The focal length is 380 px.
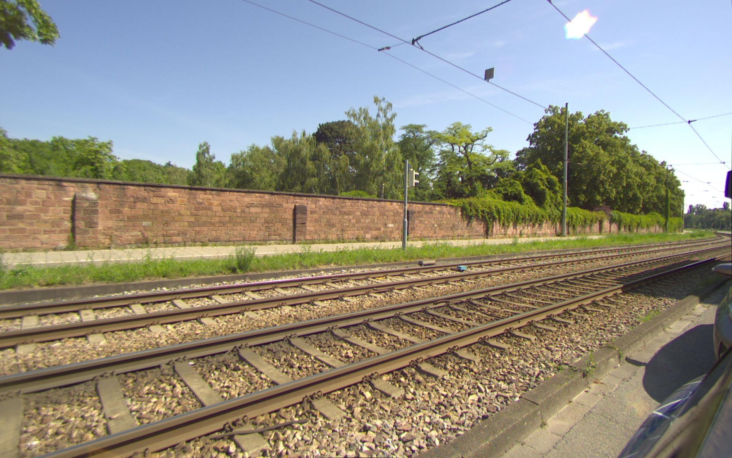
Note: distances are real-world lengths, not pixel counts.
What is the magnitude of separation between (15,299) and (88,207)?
244 inches

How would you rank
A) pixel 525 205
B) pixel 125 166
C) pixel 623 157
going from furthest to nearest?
pixel 125 166 → pixel 623 157 → pixel 525 205

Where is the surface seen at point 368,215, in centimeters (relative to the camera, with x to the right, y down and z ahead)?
(36, -44, 1850)

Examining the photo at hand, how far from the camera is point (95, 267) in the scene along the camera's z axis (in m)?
7.51

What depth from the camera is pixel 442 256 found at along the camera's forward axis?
13.2m

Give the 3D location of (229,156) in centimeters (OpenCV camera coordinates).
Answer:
(-2341, -1168, 6750)

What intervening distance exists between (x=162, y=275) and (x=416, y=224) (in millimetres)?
15033

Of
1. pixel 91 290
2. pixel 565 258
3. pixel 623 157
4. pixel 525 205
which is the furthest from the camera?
pixel 623 157

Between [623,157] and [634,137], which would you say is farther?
[634,137]

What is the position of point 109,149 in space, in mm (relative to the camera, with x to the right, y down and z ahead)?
(-42819, -12212, 64385)

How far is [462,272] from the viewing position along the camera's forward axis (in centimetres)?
1085

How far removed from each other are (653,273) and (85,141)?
245 feet

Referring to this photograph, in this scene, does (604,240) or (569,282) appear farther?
(604,240)

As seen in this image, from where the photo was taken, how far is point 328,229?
17019mm

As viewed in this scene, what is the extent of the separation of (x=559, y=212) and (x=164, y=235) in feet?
103

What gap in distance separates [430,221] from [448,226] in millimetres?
1695

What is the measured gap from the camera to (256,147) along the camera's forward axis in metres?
62.9

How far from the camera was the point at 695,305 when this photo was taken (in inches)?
273

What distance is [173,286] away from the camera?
292 inches

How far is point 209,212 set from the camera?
13.6 m

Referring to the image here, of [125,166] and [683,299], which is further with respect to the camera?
[125,166]

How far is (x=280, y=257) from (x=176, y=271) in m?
2.59

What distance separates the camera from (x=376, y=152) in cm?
3766
